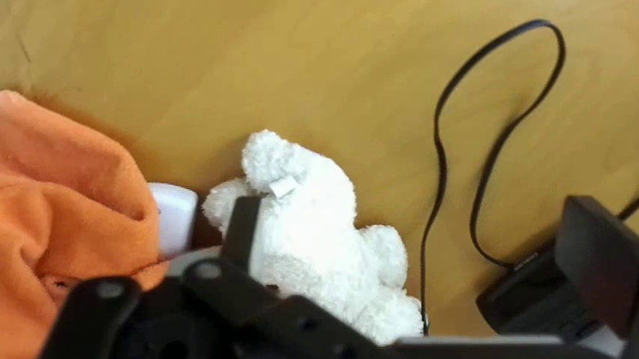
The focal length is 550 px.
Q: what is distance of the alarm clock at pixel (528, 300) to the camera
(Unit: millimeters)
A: 400 mm
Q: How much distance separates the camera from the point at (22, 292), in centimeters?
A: 35.6 cm
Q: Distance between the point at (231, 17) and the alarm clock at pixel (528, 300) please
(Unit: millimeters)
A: 287 mm
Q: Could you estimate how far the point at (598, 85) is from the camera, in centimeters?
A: 36.5 cm
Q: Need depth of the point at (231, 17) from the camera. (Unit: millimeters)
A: 365 mm
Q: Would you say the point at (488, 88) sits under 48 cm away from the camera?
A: yes
